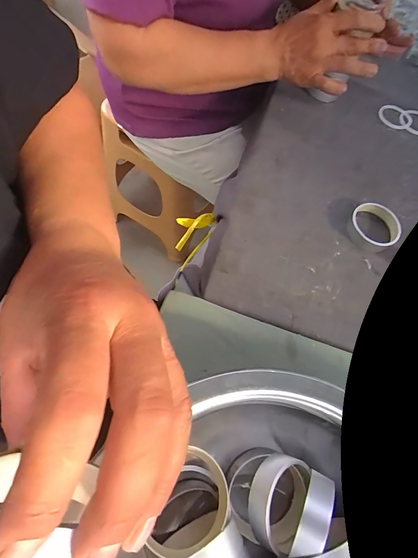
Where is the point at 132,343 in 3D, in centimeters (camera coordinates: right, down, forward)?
(-3.1, 2.6, 11.8)

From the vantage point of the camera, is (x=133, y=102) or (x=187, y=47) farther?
(x=133, y=102)

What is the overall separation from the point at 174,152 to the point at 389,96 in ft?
1.271

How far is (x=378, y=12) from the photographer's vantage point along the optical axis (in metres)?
0.370

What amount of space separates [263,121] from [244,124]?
20.0cm

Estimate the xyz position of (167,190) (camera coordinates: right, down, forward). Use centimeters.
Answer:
(-11.2, -24.0, 79.5)

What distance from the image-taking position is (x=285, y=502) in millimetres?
259

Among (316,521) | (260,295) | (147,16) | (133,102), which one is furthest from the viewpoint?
(133,102)

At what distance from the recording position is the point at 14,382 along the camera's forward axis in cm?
14.3

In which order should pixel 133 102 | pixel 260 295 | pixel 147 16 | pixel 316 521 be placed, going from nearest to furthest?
pixel 316 521 → pixel 260 295 → pixel 147 16 → pixel 133 102

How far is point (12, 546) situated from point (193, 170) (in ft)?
1.950

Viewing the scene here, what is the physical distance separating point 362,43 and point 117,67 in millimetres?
334

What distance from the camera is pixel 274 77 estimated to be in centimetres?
42.2

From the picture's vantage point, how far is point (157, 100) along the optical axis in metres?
0.537

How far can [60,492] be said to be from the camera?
0.287 feet

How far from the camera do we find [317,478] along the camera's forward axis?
0.234 meters

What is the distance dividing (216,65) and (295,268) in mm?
306

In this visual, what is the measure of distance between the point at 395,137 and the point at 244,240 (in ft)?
1.027

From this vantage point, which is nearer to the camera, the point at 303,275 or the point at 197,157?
the point at 303,275

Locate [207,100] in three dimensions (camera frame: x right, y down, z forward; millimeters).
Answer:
(-3, -312, 516)

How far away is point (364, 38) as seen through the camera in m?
0.380

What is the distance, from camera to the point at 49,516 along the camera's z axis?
87 millimetres

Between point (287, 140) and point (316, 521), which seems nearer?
point (316, 521)
